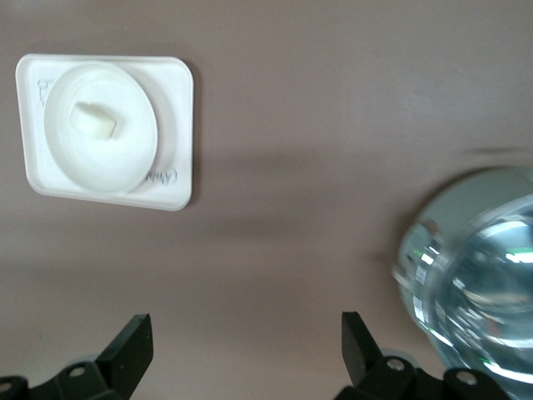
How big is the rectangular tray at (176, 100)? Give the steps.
Real size ≈ 22.8 cm
Edge pixels: (102, 202), (105, 56)
Apparent size = √((105 - 102)² + (202 - 56)²) = 146 px
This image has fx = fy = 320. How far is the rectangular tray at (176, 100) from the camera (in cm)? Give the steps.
Depth = focal length · real size / apparent size = 320 · 22.8 / 146 = 50.0 cm
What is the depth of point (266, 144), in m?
0.454
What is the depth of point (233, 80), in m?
0.446
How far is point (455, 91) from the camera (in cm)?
38.7
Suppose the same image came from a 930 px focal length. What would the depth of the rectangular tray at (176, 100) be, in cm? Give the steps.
Depth = focal length · real size / apparent size = 930 · 22.8 / 146 = 145.2 cm
